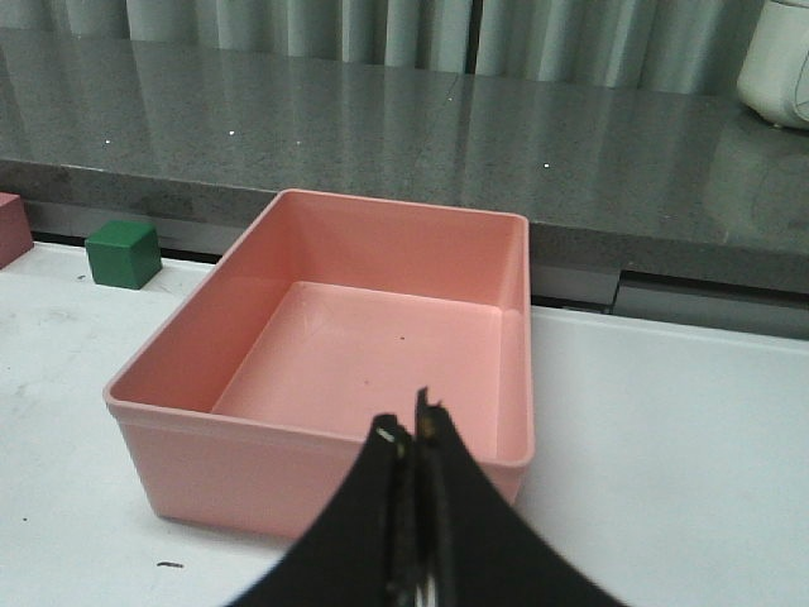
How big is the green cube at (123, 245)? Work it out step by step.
Physical size: about 6.6 cm
Endpoints: (123, 221), (123, 286)
Size in pixels = 286 - 221 = 65 px
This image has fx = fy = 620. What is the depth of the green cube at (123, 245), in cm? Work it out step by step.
Distance = focal length * physical size / size in pixels = 620 * 6.6 / 65 = 63.0 cm
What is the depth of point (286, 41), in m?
1.19
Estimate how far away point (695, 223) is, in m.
0.61
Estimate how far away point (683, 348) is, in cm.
59.0
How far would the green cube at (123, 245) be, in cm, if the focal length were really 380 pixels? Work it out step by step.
Distance = focal length * physical size / size in pixels = 380 * 6.6 / 65 = 38.6 cm
